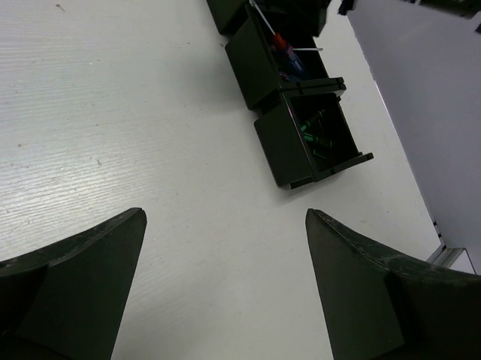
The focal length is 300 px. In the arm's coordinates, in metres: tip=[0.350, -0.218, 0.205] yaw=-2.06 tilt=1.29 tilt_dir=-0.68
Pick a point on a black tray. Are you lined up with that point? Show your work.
Black tray: pixel (278, 143)
Going straight down, the gripper lands at: (129, 251)
Offset right in the image ≈ 0.164 m
Offset up in the image ≈ 0.149 m
Image right, in the arm's axes = (cos(yaw), sin(yaw)) = (cos(-2.06), sin(-2.06)) = (-0.470, -0.883)
Image up, in the arm's axes = (-sin(yaw), cos(yaw)) = (0.883, -0.470)
Move = offset right · image right + offset up · image up = 0.164 · (-0.470, -0.883) + 0.149 · (0.883, -0.470) = (0.054, -0.215) m
Target = tip + move = (0.350, -0.218) + (0.054, -0.215) = (0.404, -0.433) m
Distance to move = √(0.054² + (-0.215)²) = 0.222 m
Lined up (within 0.02 m)? 0.222 ≥ 0.02, so no
